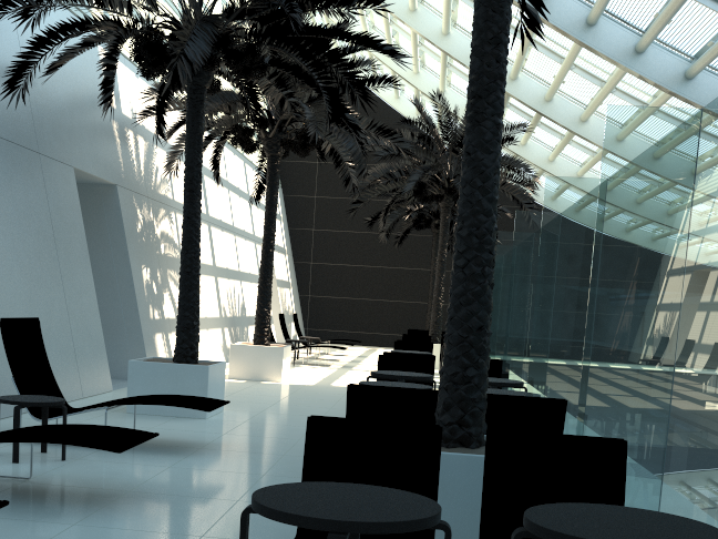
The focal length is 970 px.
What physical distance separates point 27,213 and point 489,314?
7.85m

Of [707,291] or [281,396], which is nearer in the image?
[707,291]

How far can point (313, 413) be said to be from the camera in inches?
507

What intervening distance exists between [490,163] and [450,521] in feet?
7.22

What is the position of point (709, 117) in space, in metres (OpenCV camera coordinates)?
(1.85, -0.78, 5.40)

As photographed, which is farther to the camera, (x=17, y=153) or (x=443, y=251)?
(x=443, y=251)

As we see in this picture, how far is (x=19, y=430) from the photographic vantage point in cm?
679

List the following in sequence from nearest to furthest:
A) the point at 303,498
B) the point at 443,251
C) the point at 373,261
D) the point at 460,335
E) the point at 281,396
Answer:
the point at 303,498
the point at 460,335
the point at 281,396
the point at 443,251
the point at 373,261

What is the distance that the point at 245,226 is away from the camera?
91.0 feet

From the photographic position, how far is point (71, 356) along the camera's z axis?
12.7 meters

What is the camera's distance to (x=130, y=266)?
16.1 m

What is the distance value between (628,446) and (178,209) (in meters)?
15.7

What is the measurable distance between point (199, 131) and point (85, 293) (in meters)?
3.15

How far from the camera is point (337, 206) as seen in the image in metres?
36.9

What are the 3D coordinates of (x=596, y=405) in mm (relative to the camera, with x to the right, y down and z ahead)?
(1356, 776, 5538)

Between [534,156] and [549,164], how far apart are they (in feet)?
1.59

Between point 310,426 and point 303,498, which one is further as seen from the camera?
point 310,426

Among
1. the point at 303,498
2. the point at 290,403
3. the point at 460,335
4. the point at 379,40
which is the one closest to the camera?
the point at 303,498

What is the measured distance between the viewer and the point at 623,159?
5592 millimetres

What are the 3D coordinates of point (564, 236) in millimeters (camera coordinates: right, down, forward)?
(1730, -257, 8406)

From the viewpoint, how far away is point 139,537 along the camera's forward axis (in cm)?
559

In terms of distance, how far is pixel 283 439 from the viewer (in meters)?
10.2

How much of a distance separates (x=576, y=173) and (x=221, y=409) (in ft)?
65.0
